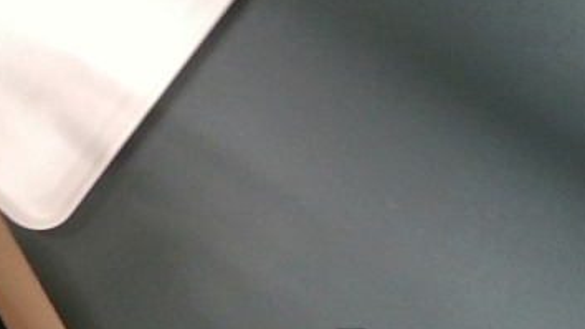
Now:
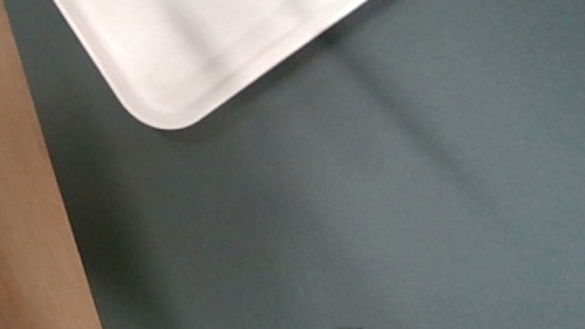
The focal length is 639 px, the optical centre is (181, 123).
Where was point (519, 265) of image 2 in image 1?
[306, 242]
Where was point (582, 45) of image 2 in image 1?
[289, 93]
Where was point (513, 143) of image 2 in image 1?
[274, 163]
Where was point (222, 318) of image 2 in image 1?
out of view
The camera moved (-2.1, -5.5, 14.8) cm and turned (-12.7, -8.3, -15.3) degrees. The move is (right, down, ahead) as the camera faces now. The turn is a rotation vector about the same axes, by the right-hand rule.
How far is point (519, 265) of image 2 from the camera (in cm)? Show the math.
Match in image 1: (306, 242)
Lens distortion: small
With the camera's turn undone = (306, 242) rotated by (12.7, 8.3, 15.3) degrees = (383, 144)
Shift in x = 383 − 519 = -136 px
Pixels from centre = 383 − 181 = 202 px
Depth = (focal length × move right − pixels from centre × move ahead) / shift = (639 × (-2.1) − 202 × 14.8) / (-136) = (-1341.9 − 2989.6) / (-136) = -4331.5 / (-136) = 31.8 cm
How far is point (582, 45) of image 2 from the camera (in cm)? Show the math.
Match in image 1: (289, 93)
Lens distortion: small
With the camera's turn undone = (289, 93) rotated by (12.7, 8.3, 15.3) degrees = (416, -10)
Shift in x = 416 − 582 = -166 px
Pixels from centre = 416 − 181 = 235 px
Depth = (focal length × move right − pixels from centre × move ahead) / shift = (639 × (-2.1) − 235 × 14.8) / (-166) = (-1341.9 − 3478) / (-166) = -4819.9 / (-166) = 29.0 cm
